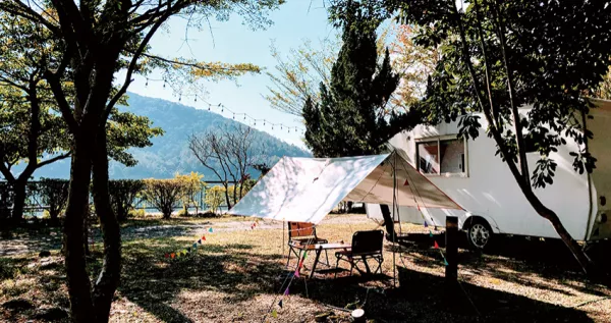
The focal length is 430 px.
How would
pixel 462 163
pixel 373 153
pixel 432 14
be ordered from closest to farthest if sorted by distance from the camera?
pixel 432 14
pixel 462 163
pixel 373 153

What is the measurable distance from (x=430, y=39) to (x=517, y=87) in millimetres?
1005

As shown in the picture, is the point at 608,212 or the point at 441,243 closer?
the point at 608,212

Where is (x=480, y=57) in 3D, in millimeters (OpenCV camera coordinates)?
(1854, -1103, 4562)

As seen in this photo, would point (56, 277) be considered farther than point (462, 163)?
No

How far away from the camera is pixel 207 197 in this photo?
55.3 ft

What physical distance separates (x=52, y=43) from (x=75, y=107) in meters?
7.01

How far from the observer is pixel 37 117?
471 inches

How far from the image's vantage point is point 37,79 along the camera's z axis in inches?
427

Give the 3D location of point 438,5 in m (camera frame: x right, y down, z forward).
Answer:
(1.19, -1.40, 3.86)

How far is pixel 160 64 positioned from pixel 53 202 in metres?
7.14

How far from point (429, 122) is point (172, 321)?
6.26 m

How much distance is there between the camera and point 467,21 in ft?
13.4

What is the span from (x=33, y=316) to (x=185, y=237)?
6033 millimetres

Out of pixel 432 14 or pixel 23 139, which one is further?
pixel 23 139

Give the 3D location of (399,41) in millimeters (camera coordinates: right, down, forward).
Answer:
(4044, -5159, 18453)

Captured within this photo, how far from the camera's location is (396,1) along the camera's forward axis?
12.7ft

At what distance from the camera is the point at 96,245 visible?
896cm

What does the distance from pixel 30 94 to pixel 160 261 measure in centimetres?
684

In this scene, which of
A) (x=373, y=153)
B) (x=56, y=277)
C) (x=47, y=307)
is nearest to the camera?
(x=47, y=307)

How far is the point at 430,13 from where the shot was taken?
3.82m

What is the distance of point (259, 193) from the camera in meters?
6.68

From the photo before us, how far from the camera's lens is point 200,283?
587cm
